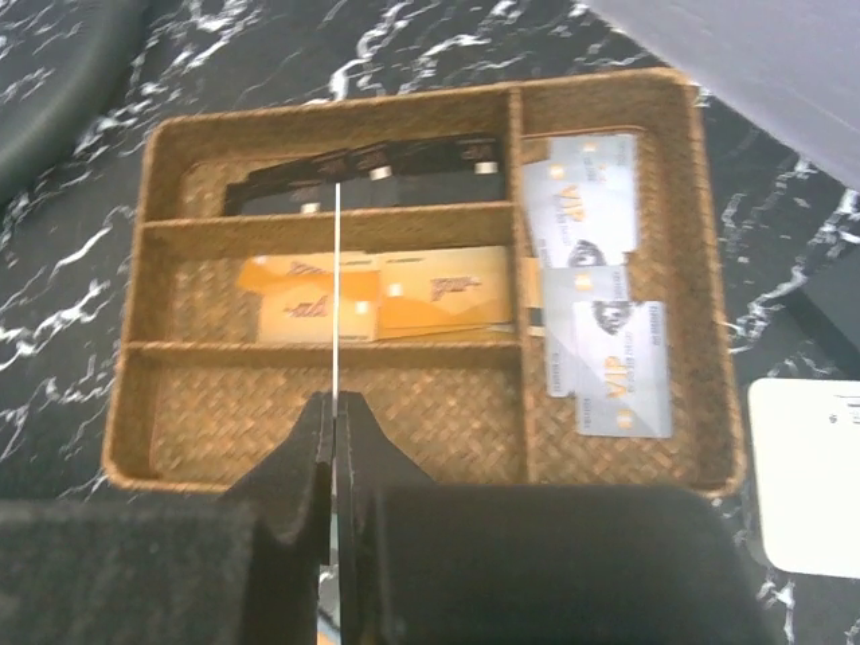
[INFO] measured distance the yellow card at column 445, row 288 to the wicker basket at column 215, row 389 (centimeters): 17.5
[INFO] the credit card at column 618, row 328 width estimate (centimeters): 5.2
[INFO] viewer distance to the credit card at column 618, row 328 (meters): 0.367
